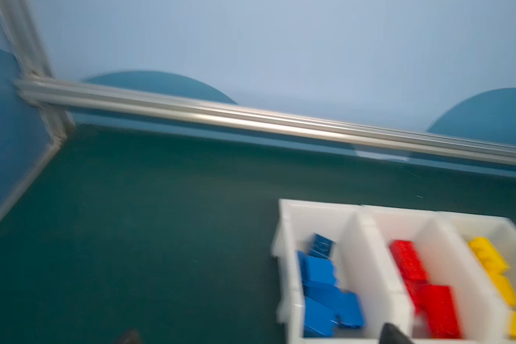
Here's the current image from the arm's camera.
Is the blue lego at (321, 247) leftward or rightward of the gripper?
Right.
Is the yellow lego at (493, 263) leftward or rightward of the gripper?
Right.
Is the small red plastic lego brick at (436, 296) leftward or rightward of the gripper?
Right.
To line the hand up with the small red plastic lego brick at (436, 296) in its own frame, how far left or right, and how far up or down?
Right by 9.0in / down by 7.4in.
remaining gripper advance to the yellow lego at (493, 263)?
Roughly 8.0in.
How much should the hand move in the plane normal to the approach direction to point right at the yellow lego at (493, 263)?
Right by 12.7in / down by 6.7in.
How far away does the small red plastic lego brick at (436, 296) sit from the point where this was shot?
Roughly 13.1in.
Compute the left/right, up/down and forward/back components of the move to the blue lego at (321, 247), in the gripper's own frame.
Right by 3.6in / down by 6.4in / forward by 9.1in.
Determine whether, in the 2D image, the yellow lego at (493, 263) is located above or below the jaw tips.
Above.
